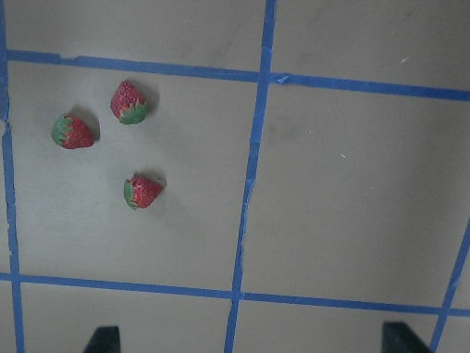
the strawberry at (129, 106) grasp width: 0.033 m
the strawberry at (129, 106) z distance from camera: 0.380 m
